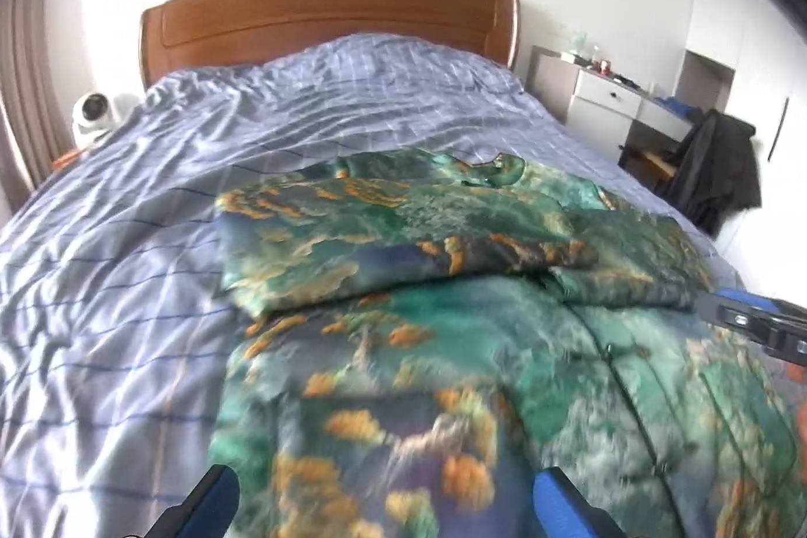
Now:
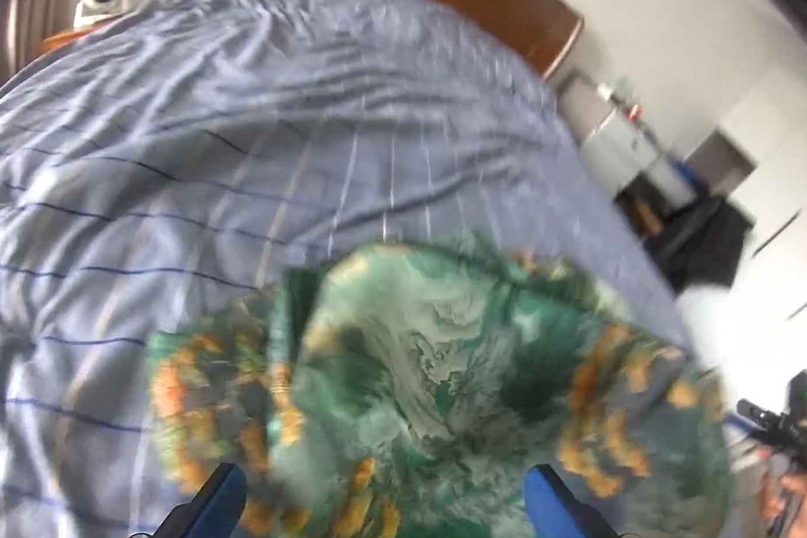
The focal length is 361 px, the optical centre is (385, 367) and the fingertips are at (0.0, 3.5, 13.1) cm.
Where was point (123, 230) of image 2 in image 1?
[128, 263]
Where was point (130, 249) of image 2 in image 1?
[132, 272]
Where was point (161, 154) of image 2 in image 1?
[147, 211]
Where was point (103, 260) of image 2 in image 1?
[114, 282]
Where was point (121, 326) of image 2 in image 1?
[126, 317]
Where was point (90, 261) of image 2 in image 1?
[107, 285]
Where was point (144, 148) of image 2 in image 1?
[136, 209]
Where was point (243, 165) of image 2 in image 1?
[211, 203]
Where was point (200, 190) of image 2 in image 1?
[180, 227]
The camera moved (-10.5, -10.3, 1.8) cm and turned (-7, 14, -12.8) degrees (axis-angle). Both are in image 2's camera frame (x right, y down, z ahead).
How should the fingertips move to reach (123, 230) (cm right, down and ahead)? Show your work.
Match in image 1: (128, 263)
Lens distortion: too large to triangulate
Depth ~ 17.4 cm
Right of the camera ~ -16.9 cm
Down from the camera ~ -8.9 cm
From the fingertips = (right, down, depth) - fingertips = (-16.9, -8.9, 17.4) - (0.0, 3.5, 13.1) = (-16.9, -12.4, 4.3) cm
Between the fingers? no
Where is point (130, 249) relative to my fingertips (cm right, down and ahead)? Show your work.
Match in image 1: (132, 272)
Lens distortion: too large to triangulate
Depth ~ 17.3 cm
Right of the camera ~ -15.8 cm
Down from the camera ~ -7.3 cm
From the fingertips = (right, down, depth) - fingertips = (-15.8, -7.3, 17.3) - (0.0, 3.5, 13.1) = (-15.8, -10.8, 4.2) cm
Between the fingers? no
